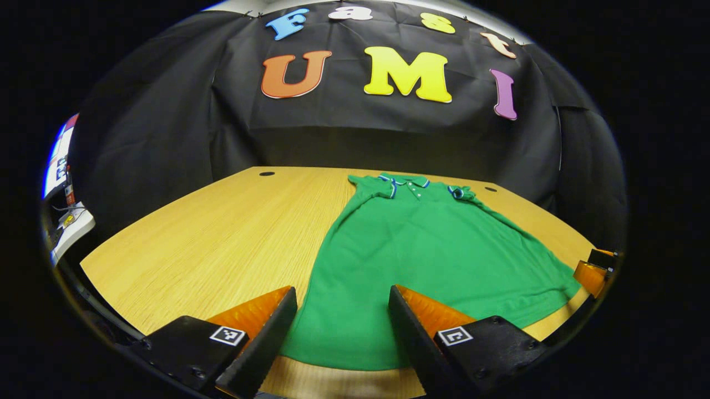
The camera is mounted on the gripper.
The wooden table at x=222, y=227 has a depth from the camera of 22.9 centimeters.
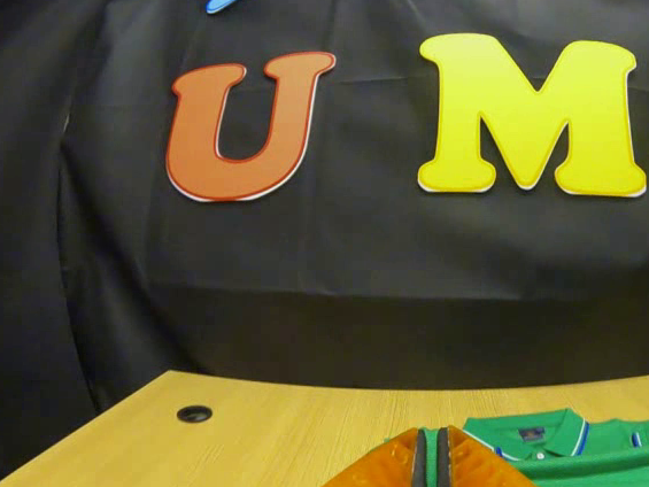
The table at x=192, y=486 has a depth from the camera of 29.5 centimeters.
